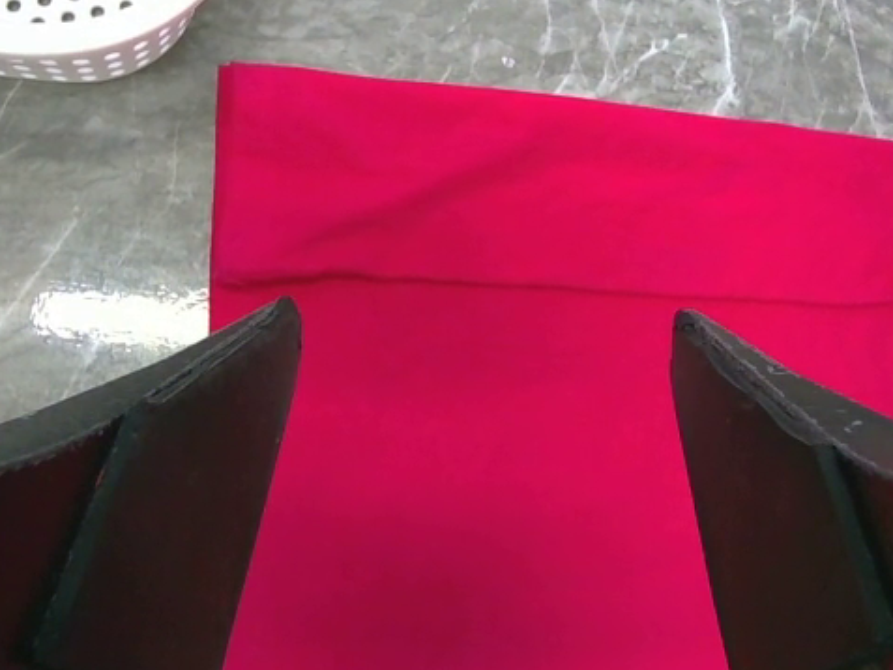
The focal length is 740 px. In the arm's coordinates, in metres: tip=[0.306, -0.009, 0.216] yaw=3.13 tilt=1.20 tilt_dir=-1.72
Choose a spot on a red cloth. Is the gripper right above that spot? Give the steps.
Red cloth: pixel (491, 255)
Where the gripper would land: (346, 396)
Gap right in the picture ≈ 0.065 m
Gap up in the picture ≈ 0.072 m
Picture right, in the arm's axes = (cos(yaw), sin(yaw)) = (cos(3.13), sin(3.13)) = (-1.000, 0.012)
Picture up, in the arm's axes = (-sin(yaw), cos(yaw)) = (-0.012, -1.000)
Move = gap right * picture right + gap up * picture up = 0.065 * (-1.000, 0.012) + 0.072 * (-0.012, -1.000) = (-0.066, -0.071) m
Target = tip + move = (0.306, -0.009) + (-0.066, -0.071) = (0.240, -0.080) m
Length of the move = sqrt((-0.066)^2 + (-0.071)^2) = 0.097 m
Lined up (within 0.02 m)? 0.097 >= 0.02, so no
